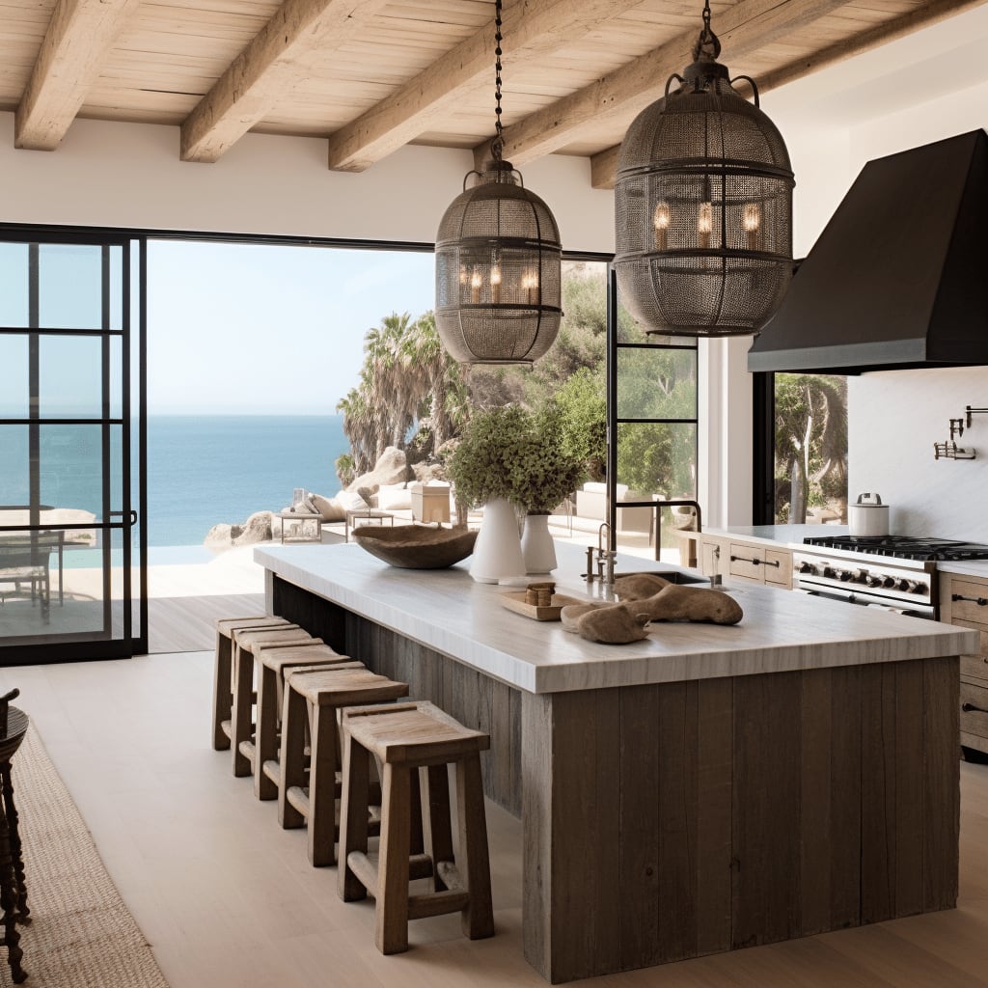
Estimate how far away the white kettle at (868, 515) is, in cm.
565.6
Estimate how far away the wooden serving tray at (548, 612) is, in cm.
334.6
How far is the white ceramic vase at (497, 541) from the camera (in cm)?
395.7
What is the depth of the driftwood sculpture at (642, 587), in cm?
352.0
